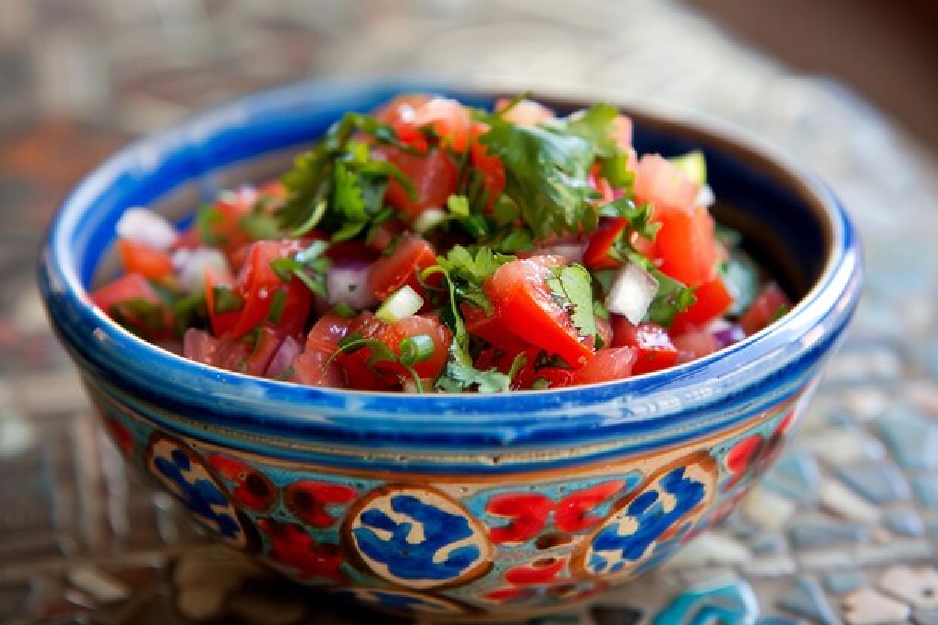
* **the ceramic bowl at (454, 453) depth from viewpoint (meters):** 0.29
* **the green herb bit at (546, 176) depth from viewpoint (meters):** 0.33
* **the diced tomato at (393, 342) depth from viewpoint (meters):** 0.31
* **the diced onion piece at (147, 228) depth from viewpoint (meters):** 0.39
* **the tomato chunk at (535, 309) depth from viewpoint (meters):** 0.31
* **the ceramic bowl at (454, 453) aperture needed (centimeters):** 12
